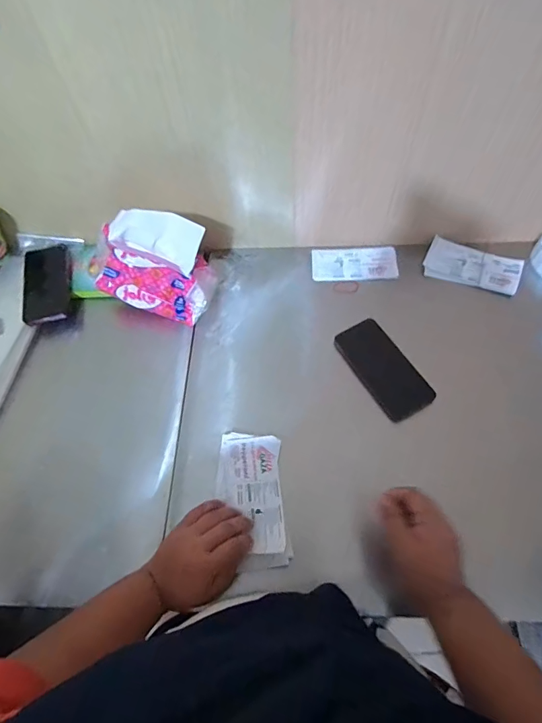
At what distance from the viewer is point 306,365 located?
2.140 ft

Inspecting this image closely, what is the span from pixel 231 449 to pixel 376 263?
426 millimetres

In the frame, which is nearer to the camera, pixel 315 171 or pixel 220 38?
pixel 220 38

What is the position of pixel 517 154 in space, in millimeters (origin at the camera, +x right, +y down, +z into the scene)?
(368, -309, 594)

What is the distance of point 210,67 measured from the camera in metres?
0.505

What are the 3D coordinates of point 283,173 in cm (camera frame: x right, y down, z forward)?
(2.0, -29.8, 63.0)

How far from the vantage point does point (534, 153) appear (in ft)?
1.944

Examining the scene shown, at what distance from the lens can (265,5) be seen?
0.445 meters

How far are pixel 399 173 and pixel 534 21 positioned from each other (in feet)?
0.700

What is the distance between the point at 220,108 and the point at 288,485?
1.840 feet

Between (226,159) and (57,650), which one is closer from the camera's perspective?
(57,650)

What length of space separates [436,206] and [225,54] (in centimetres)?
39.6

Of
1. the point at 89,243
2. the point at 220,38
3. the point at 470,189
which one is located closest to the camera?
the point at 220,38

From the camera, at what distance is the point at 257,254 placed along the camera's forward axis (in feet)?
2.491

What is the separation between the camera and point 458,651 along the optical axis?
345mm

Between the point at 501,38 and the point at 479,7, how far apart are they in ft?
0.154

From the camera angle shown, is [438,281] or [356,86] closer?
[356,86]

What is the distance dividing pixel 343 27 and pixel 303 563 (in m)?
0.702

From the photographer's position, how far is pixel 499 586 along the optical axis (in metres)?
0.627

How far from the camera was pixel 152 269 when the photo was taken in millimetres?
641

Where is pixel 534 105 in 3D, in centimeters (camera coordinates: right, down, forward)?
(35.4, -34.3, 53.2)

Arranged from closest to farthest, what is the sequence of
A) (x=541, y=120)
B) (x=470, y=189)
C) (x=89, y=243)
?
(x=541, y=120) < (x=470, y=189) < (x=89, y=243)

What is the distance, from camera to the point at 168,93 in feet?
1.741
